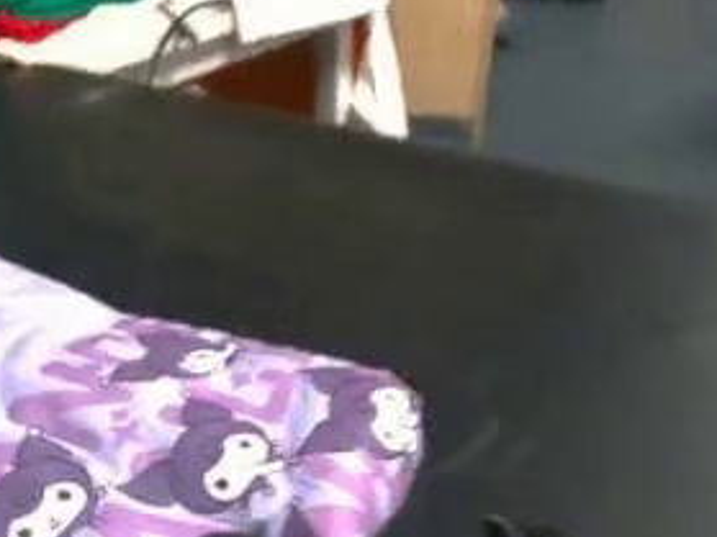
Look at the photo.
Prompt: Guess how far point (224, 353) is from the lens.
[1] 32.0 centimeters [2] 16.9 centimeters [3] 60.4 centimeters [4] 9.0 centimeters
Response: 1

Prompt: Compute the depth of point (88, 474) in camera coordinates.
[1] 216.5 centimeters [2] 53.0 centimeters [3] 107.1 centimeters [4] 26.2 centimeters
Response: 4

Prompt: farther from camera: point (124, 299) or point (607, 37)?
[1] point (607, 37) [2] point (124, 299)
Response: 1

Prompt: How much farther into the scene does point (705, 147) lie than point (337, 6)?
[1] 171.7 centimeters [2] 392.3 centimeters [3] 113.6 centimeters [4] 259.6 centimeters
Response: 1

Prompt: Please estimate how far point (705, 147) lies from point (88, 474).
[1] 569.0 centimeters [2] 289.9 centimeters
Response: 2

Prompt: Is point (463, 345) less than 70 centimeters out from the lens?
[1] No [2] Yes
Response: 2

